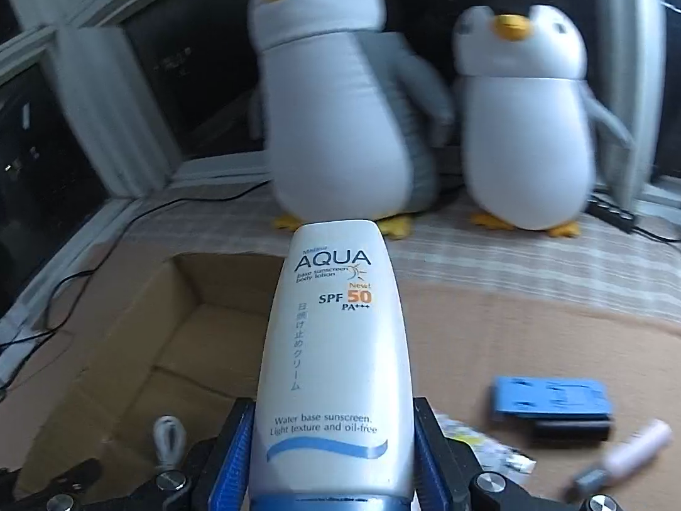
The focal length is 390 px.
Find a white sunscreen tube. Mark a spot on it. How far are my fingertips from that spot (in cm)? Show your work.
Where the fingertips would meet: at (333, 414), depth: about 12.9 cm
White sunscreen tube: at (333, 445), depth: about 9.1 cm
Forward = object depth - fingertip depth = 9.1 - 12.9 = -3.8 cm
Right of the fingertips: about 0.0 cm
Down from the fingertips: about -0.3 cm
Distance = sqrt(forward^2 + right^2 + down^2) = sqrt((-3.8)^2 + 0.0^2 + (-0.3)^2) = 3.8 cm
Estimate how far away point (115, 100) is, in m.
0.50
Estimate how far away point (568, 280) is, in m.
0.28
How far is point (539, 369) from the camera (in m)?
0.24
